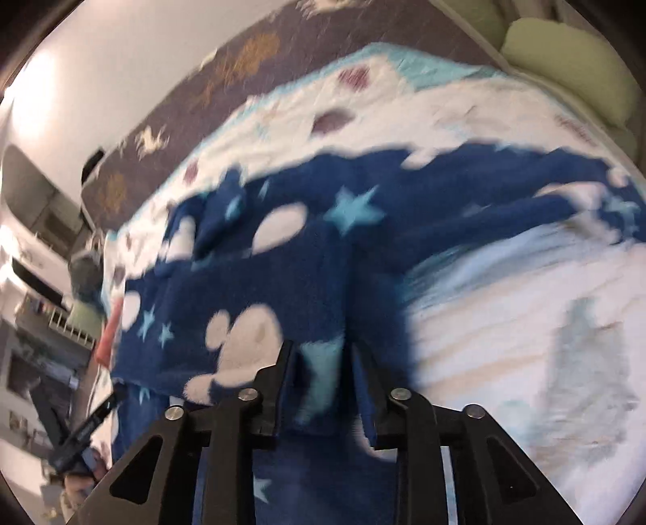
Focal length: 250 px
Operator: Checking: how far is the spot at 348,326 from my camera right now (millimetres)? Leave out the unit.
Robot: 129
Operator: Checking: how far is the spot at 238,153 from my camera right now (millimetres)? Leave out the unit.
Robot: 570
Operator: Checking: how far is the spot at 333,343 from my camera right now (millimetres)? Leave out the unit.
Robot: 120
Operator: Checking: how far is the spot at 292,463 from my camera right now (millimetres)? Leave out the unit.
Robot: 104
Operator: Checking: how far is the spot at 144,343 from my camera right now (millimetres)? Leave out the unit.
Robot: 229
